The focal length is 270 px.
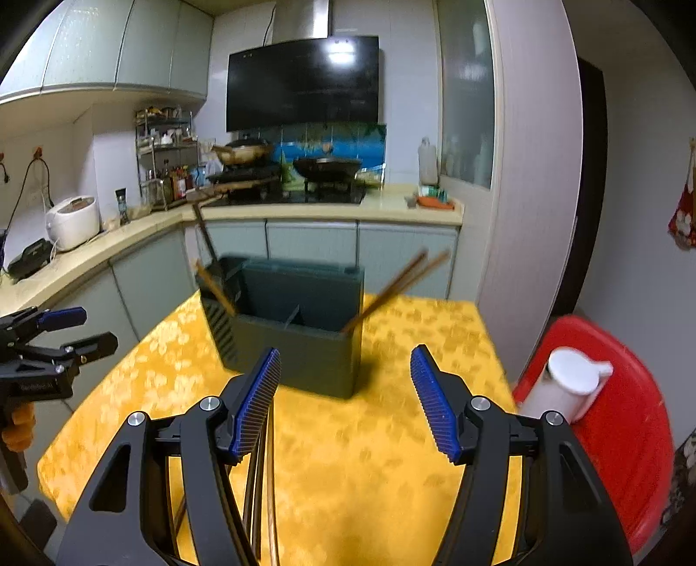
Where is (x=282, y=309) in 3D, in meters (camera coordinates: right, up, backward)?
(-0.081, -0.031, -0.340)

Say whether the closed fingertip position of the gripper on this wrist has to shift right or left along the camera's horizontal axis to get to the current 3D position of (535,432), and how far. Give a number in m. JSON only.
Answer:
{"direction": "right", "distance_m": 0.061}

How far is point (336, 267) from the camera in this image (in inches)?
12.54

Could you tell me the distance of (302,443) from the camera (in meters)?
0.27

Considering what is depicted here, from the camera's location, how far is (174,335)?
0.44 metres

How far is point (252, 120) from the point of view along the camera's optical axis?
118.7 cm

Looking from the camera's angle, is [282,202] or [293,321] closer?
[293,321]

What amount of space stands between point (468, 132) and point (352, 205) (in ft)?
1.78

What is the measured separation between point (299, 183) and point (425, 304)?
3.907 feet

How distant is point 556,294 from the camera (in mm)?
700

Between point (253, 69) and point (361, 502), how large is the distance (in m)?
1.71

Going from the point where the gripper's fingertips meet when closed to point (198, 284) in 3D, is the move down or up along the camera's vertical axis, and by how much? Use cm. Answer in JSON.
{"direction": "up", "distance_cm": 3.8}

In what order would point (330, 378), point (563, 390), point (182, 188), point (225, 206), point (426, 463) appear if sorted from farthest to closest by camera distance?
point (182, 188)
point (225, 206)
point (563, 390)
point (330, 378)
point (426, 463)

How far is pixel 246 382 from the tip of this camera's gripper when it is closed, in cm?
5.5

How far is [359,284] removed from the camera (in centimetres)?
29.6

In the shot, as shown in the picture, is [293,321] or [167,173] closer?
[293,321]

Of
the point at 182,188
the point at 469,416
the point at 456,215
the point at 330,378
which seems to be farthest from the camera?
the point at 182,188

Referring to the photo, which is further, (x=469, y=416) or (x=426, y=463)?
(x=426, y=463)

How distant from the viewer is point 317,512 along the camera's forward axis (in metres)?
0.20

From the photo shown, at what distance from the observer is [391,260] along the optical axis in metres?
1.02

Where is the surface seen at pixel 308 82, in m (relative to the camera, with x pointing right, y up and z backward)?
(-0.189, 1.039, -1.070)

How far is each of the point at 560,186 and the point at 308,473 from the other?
2.898 feet

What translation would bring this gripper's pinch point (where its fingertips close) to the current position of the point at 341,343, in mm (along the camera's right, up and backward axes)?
(-6, -26, -155)

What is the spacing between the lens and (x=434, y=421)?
0.269ft

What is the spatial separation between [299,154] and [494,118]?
1.11 metres

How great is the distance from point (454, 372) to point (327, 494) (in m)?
0.26

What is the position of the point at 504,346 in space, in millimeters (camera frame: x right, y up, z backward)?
(564, -215, -815)
